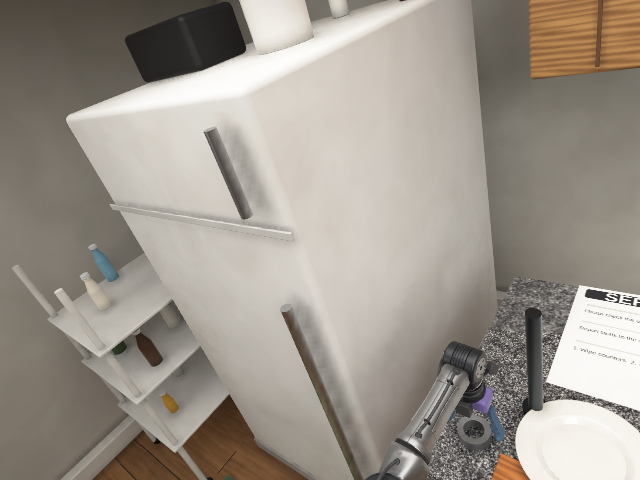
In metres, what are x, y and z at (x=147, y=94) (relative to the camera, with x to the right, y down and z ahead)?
(-0.474, -0.400, 1.140)

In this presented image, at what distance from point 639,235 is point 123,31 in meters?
2.729

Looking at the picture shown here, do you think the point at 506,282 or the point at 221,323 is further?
the point at 506,282

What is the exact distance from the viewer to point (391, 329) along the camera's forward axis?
4.324ft

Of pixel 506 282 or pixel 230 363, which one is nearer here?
pixel 230 363

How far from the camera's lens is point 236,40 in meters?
1.353

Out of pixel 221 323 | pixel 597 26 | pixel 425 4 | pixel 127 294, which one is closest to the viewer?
pixel 597 26

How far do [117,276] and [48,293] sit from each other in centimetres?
38.6

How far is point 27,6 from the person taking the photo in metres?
1.873

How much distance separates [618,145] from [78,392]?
2878 millimetres

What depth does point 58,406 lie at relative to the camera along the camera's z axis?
86.04 inches

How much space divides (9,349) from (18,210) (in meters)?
0.667

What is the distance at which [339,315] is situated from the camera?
42.88 inches

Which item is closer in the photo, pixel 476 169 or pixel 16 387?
pixel 476 169

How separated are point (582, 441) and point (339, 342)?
0.586 metres

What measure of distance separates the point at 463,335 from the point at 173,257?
126.3 cm

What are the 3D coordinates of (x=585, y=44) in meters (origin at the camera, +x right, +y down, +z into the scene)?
(0.727, -0.536, 1.137)

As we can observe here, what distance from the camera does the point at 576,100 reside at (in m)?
1.723

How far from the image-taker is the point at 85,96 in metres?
2.099

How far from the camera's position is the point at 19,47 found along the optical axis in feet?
6.133

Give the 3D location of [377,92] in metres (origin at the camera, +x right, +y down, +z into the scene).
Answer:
(0.152, -0.389, 1.094)

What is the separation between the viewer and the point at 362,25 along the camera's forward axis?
1.071 metres

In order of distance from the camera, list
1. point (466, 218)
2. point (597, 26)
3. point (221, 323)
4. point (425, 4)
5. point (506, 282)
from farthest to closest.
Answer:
point (506, 282) → point (466, 218) → point (221, 323) → point (425, 4) → point (597, 26)
